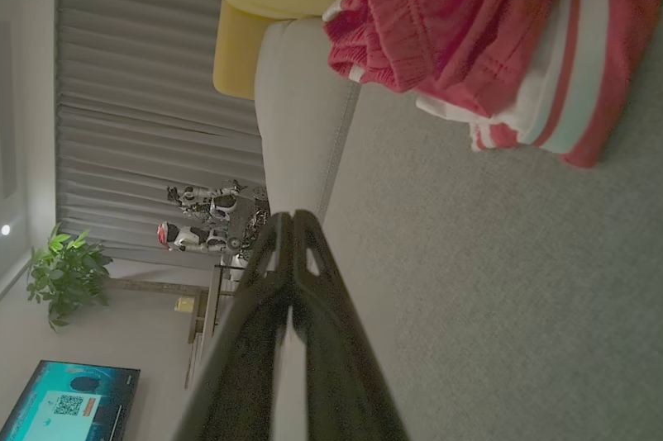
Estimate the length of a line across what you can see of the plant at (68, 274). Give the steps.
Actual size ≈ 70.8 cm
Endpoints: (35, 301), (102, 248)
Size in pixels = sqrt((102 - 35)^2 + (301 - 248)^2) = 85 px
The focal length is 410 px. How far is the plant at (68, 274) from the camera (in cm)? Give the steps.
Depth = focal length * actual size / size in pixels = 410 * 70.8 / 85 = 341.5 cm
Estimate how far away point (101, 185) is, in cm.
409.5
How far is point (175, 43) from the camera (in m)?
3.638
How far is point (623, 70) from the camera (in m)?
0.131
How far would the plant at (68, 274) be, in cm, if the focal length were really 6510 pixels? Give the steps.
Depth = focal length * actual size / size in pixels = 6510 * 70.8 / 85 = 5422.4 cm
